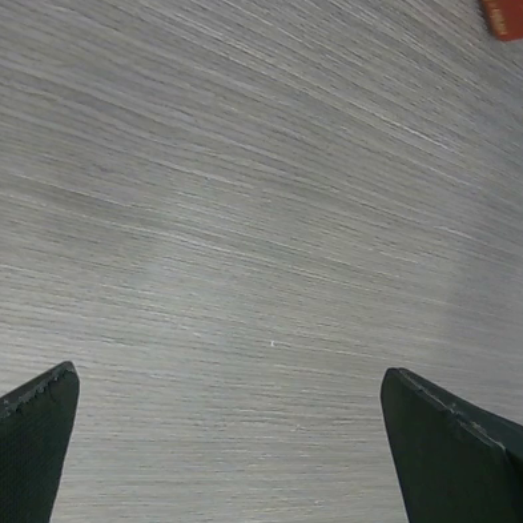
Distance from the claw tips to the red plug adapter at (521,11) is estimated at 32.5 cm.
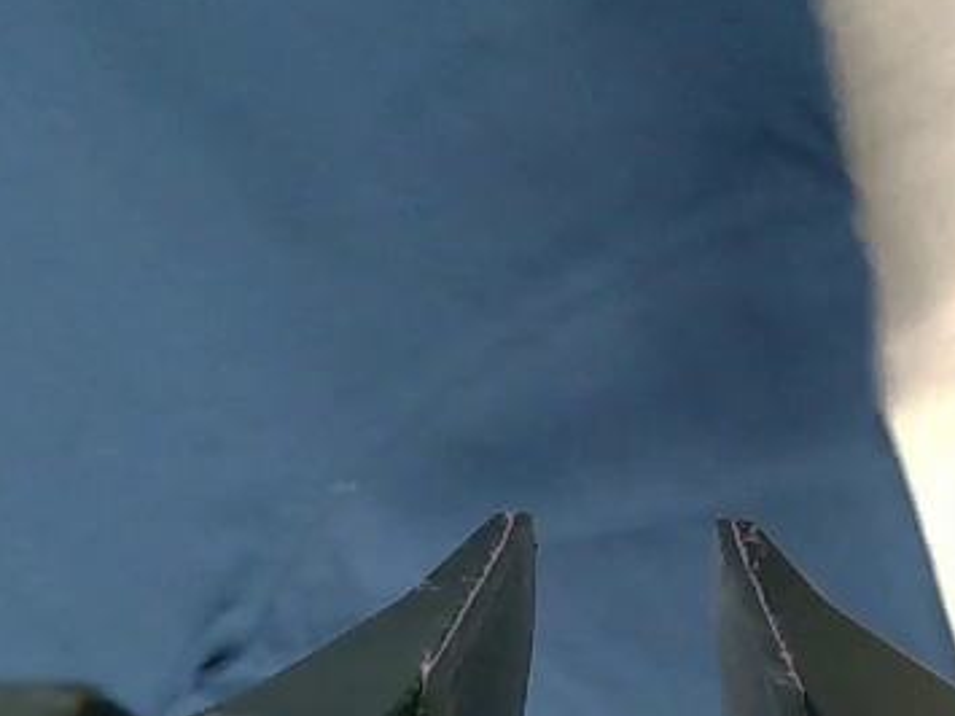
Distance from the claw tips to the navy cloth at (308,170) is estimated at 10.2 cm.
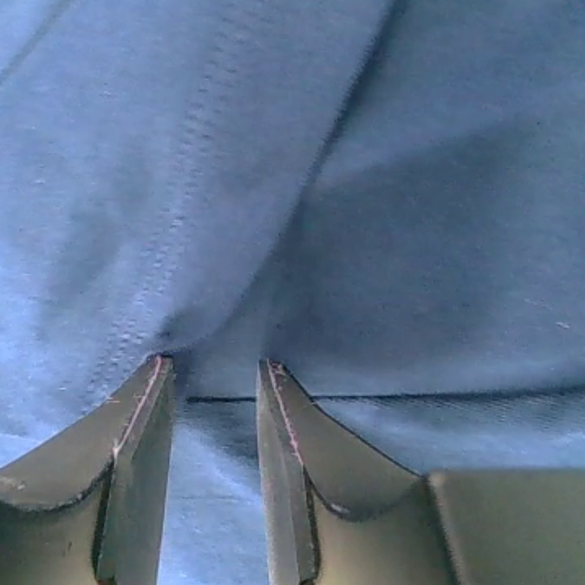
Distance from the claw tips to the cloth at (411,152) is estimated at 6.6 cm.
